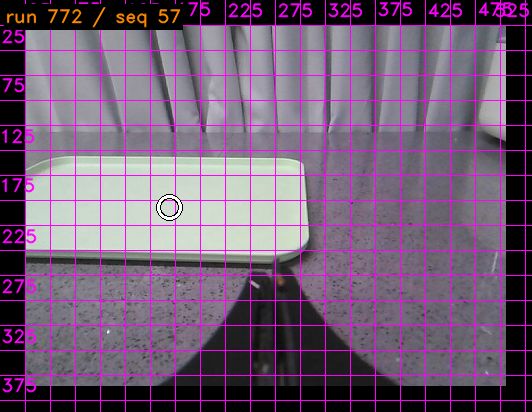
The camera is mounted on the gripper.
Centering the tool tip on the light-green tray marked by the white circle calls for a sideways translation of 10.8 centimetres to the left.
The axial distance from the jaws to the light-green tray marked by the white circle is 27.8 centimetres.
